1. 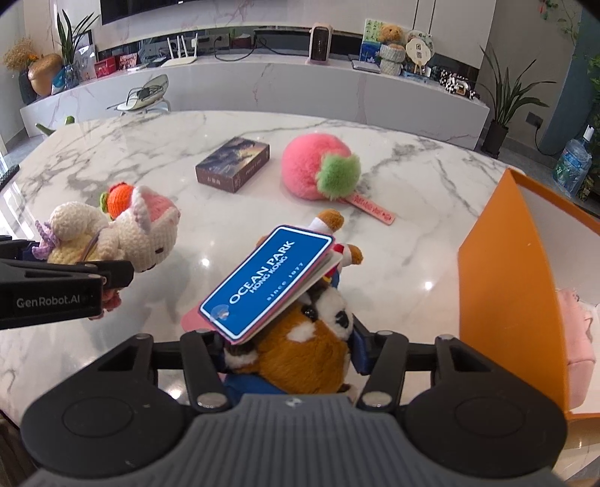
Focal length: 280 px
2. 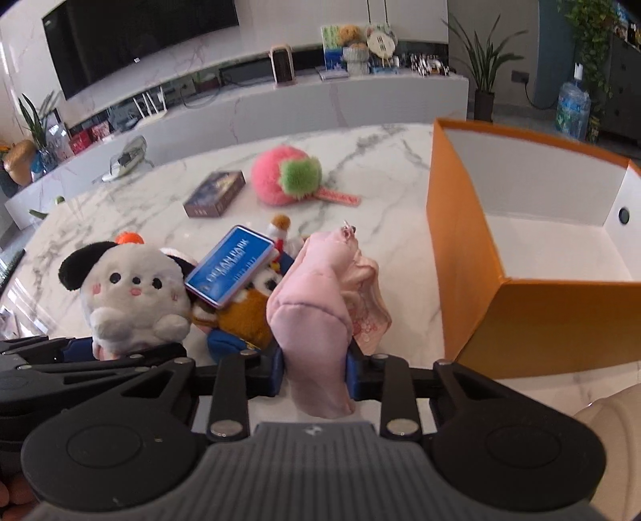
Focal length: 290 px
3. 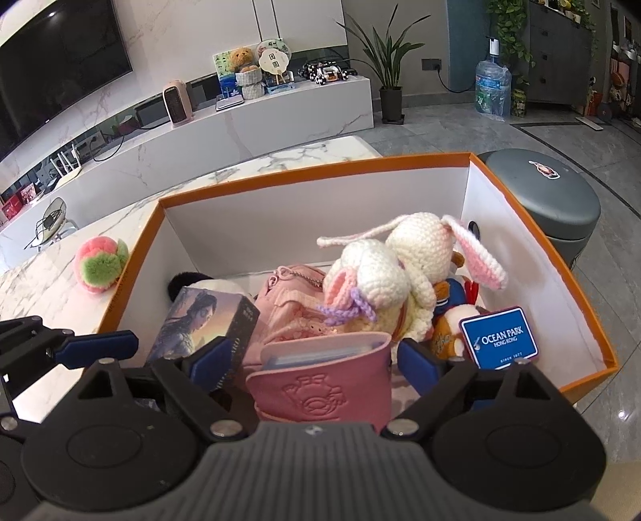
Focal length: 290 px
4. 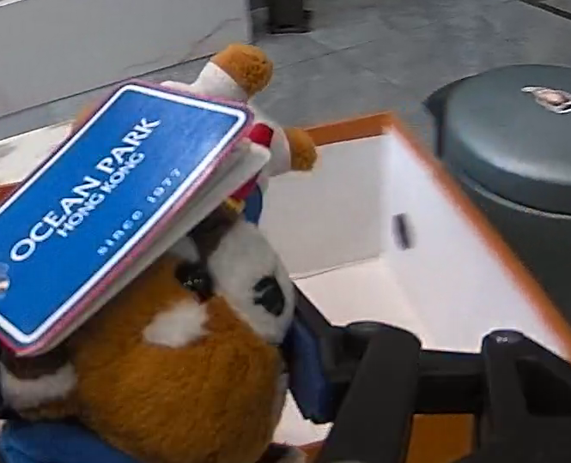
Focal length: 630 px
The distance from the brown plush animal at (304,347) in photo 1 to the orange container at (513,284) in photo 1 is 0.160 m.
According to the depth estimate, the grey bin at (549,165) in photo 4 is 0.549 m from the camera.
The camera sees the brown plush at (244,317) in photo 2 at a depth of 0.175 m.
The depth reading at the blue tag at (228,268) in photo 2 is 0.192 m.
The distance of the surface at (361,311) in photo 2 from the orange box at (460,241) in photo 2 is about 0.097 m.
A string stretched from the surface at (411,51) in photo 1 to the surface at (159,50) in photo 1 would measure 1.495 m.
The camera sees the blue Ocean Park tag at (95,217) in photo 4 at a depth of 0.096 m.
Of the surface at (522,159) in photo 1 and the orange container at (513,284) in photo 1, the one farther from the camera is the surface at (522,159) in photo 1.
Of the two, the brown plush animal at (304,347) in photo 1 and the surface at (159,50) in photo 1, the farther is the surface at (159,50) in photo 1.
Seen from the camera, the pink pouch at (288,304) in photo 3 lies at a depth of 0.202 m.
